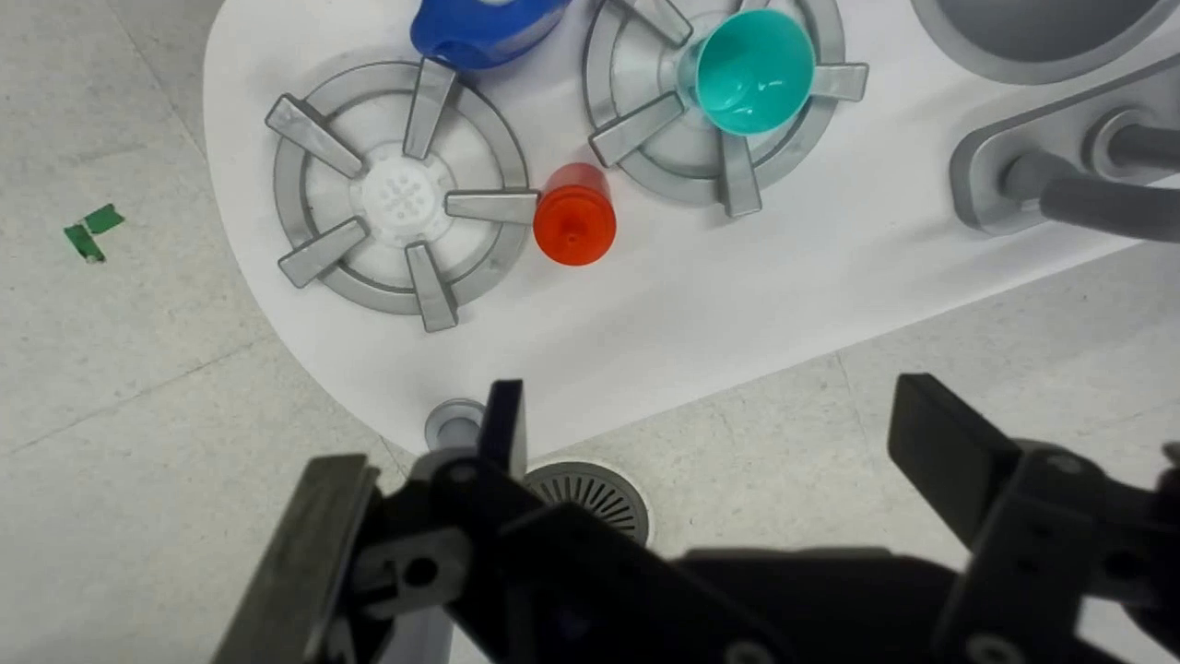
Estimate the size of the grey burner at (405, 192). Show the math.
Physical span ≈ 12.9 cm
Endpoints: (394, 62), (416, 314)
Span in the image = √((416 − 394)² + (314 − 62)²) = 253 px
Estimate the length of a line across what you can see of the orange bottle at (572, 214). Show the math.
Physical span ≈ 3.3 cm
Endpoints: (536, 214), (614, 214)
Span in the image = 614 − 536 = 78 px
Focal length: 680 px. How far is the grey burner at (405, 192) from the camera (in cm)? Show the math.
Distance from the camera = focal length × physical span ÷ span in the image = 680 × 12.9 ÷ 253 = 34.7 cm
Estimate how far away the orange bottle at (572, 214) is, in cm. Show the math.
Distance from the camera = focal length × physical span ÷ span in the image = 680 × 3.3 ÷ 78 = 28.8 cm
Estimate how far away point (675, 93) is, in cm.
32.6
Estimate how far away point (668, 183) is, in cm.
35.1
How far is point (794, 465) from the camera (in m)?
0.885
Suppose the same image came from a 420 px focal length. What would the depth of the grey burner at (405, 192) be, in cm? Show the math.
Distance from the camera = focal length × physical span ÷ span in the image = 420 × 12.9 ÷ 253 = 21.4 cm
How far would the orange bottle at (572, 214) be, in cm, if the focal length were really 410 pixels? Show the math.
Distance from the camera = focal length × physical span ÷ span in the image = 410 × 3.3 ÷ 78 = 17.3 cm
